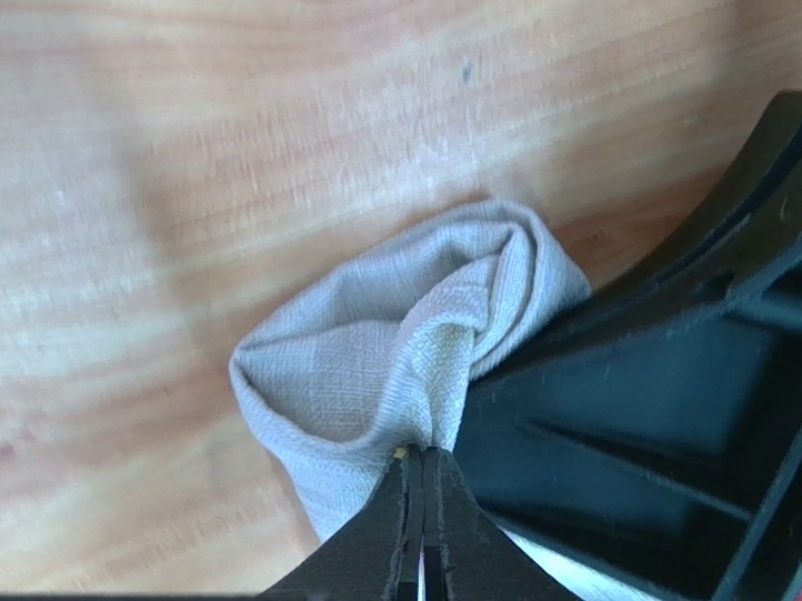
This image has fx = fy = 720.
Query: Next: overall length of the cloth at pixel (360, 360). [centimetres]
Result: It's about 7.4 cm long.
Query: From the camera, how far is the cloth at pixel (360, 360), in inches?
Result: Roughly 5.8 in.
